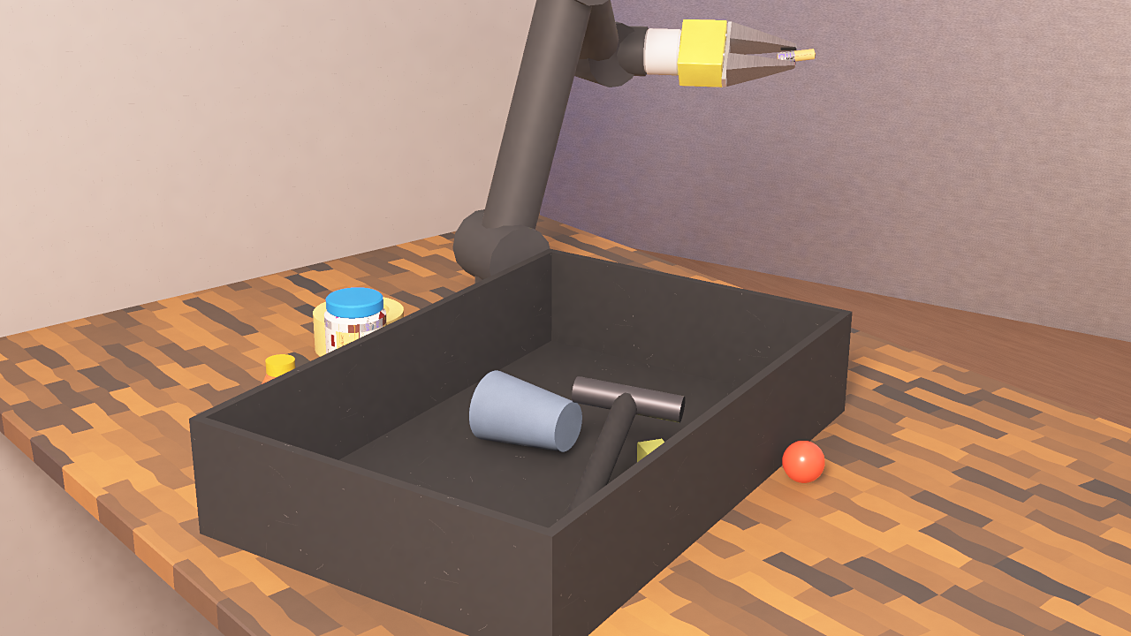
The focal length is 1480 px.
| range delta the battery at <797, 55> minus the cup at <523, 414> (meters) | 0.5 |
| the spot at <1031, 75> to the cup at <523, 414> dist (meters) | 2.4 |
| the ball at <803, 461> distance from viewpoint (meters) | 1.5 |
